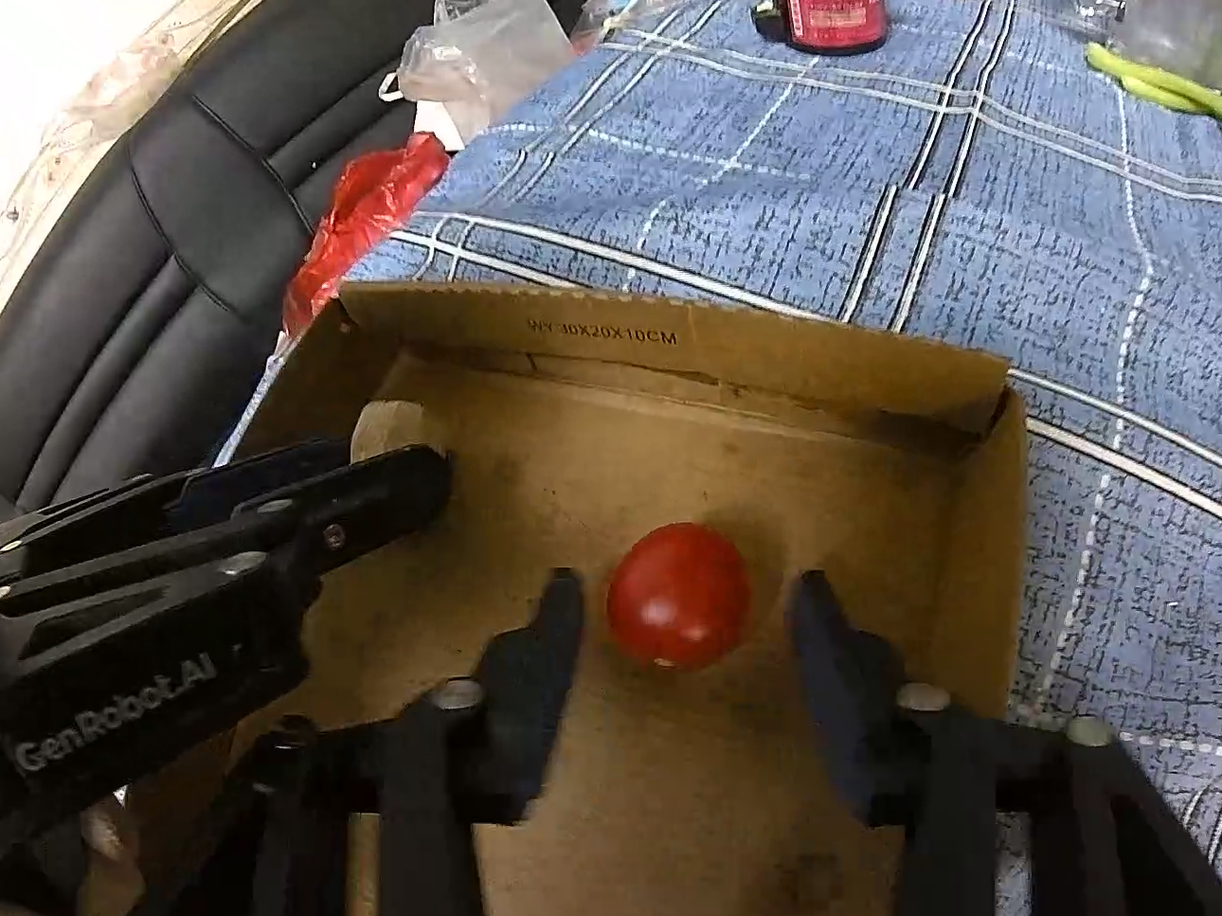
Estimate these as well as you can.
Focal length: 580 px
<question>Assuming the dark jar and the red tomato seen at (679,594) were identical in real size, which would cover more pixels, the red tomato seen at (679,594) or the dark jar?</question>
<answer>the red tomato</answer>
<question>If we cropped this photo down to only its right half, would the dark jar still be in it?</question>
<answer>yes</answer>
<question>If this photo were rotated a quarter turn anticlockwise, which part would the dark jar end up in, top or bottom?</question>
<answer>top</answer>
